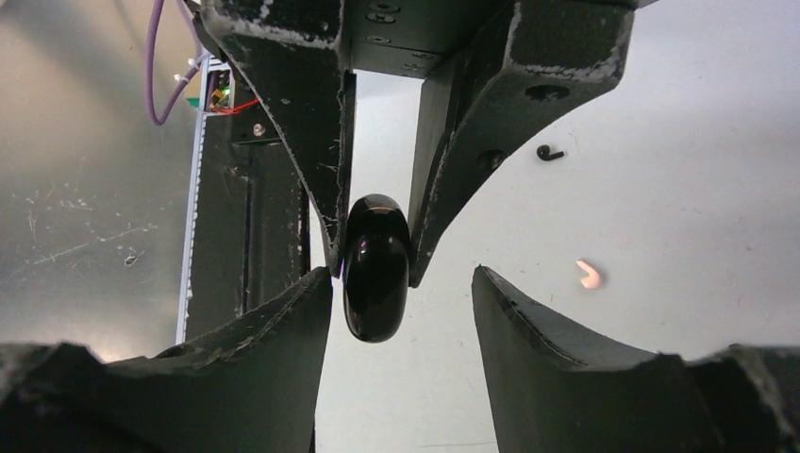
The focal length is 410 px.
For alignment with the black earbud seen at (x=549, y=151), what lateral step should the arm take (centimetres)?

right: 16.3cm

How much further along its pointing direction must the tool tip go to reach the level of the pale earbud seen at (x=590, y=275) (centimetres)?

about 13.9cm

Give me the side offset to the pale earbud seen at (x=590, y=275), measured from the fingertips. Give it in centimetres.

right: 18.7cm

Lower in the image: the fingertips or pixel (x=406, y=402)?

pixel (x=406, y=402)

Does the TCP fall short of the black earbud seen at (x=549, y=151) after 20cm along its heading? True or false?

true

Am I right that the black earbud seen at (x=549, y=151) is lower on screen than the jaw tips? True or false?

false

